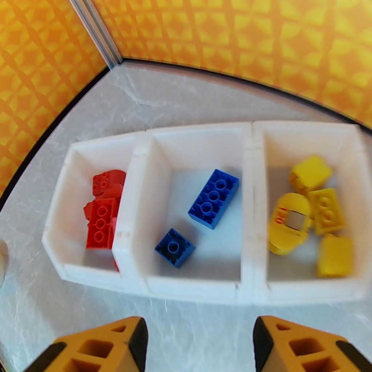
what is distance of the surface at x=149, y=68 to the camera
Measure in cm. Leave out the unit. 49.0
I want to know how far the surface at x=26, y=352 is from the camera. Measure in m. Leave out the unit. 0.262
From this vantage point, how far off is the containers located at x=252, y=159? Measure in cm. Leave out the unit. 23.0
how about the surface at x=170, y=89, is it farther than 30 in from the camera no
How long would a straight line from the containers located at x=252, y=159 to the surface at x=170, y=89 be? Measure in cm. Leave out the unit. 27.5
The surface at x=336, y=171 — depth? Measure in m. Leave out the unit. 0.254
